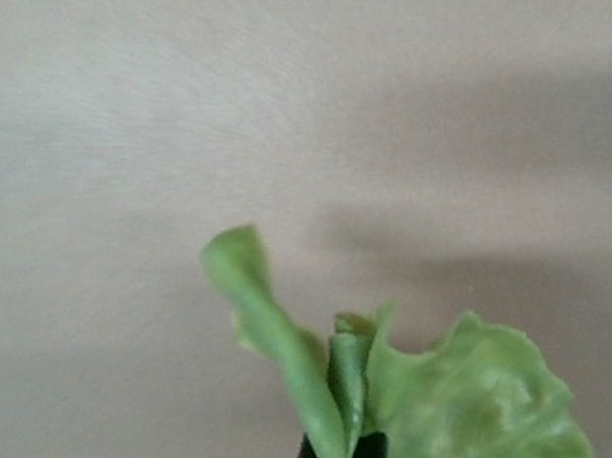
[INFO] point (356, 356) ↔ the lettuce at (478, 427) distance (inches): 1.3
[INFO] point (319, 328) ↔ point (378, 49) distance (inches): 3.0
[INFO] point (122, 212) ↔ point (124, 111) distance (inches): 1.1
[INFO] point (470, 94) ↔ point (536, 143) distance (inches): 0.9
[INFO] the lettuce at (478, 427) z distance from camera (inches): 6.5
